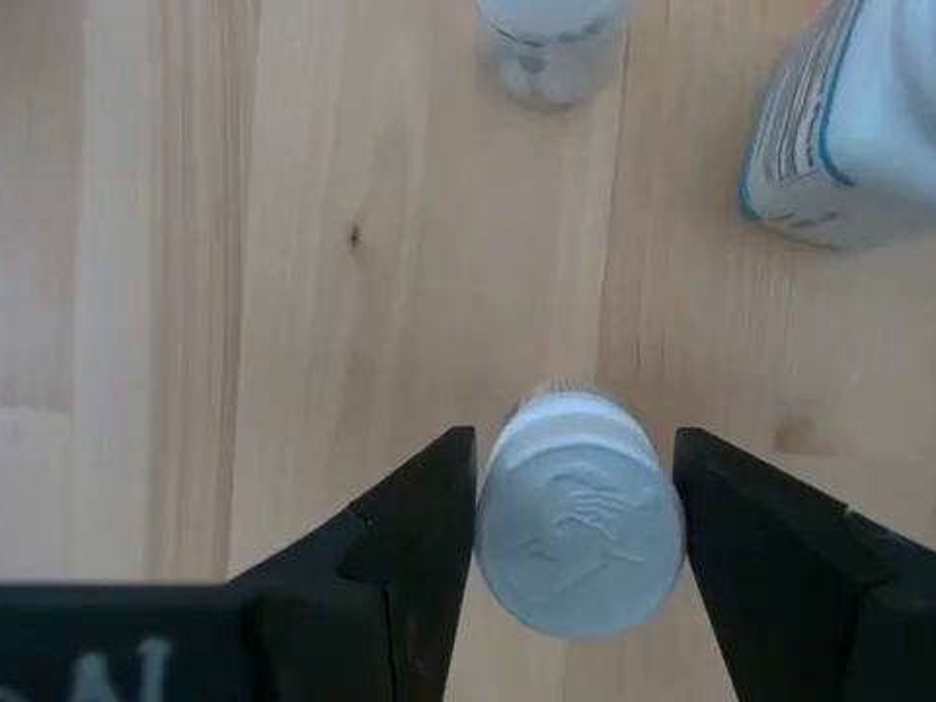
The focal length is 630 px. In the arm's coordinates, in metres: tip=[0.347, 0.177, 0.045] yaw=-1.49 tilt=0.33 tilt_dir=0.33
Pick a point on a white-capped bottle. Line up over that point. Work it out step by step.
White-capped bottle: at (576, 517)
Going straight down, the gripper lands at: (576, 456)
Error right in the picture ~ 0.000 m
Error up in the picture ~ -0.005 m
Picture right, in the arm's axes = (cos(yaw), sin(yaw)) = (cos(-1.49), sin(-1.49)) = (0.081, -0.997)
Picture up, in the arm's axes = (-sin(yaw), cos(yaw)) = (0.997, 0.081)
Move = error right * picture right + error up * picture up = 0.000 * (0.081, -0.997) + (-0.005) * (0.997, 0.081) = (-0.005, 0.000) m
Goal = tip + move = (0.347, 0.177) + (-0.005, 0.000) = (0.342, 0.177) m
Distance to move = sqrt((-0.005)**2 + 0.000**2) = 0.005 m
Lined up already (within 0.02 m)? 0.005 < 0.02, so yes
